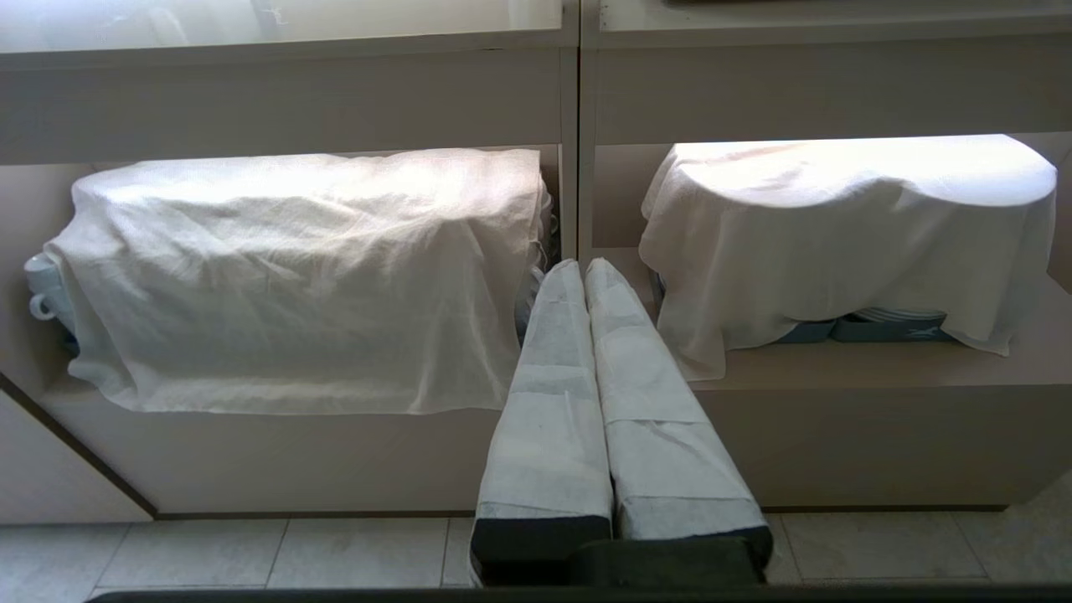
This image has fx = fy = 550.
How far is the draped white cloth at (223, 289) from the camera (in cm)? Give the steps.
True size ~ 74.1 cm
Edge pixels: (34, 297), (527, 278)
Size in pixels = sqrt((527 - 34)**2 + (297 - 278)**2) = 493 px
Depth = focal length * true size / size in pixels = 550 * 74.1 / 493 = 82.7 cm
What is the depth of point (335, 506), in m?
1.087
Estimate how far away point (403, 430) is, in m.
0.895
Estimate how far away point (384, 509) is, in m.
1.092
